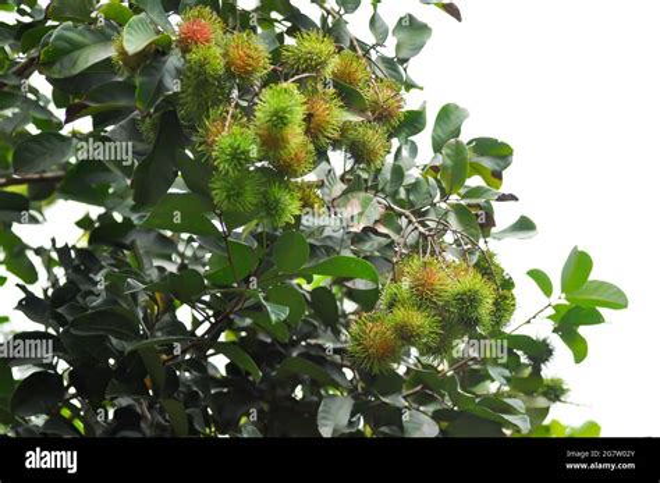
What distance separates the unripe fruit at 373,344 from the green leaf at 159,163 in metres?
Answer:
About 0.28 metres.
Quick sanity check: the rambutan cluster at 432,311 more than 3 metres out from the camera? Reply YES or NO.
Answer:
NO.
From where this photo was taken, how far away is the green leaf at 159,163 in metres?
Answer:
About 1.53 metres.
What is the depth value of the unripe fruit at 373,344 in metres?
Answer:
About 1.49 metres.
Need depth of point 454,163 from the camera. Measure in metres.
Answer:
About 1.67 metres.
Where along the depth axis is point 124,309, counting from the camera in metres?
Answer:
About 1.62 metres.
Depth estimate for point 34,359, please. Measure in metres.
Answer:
About 1.69 metres.
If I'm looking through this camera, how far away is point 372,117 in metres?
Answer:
About 1.58 metres.
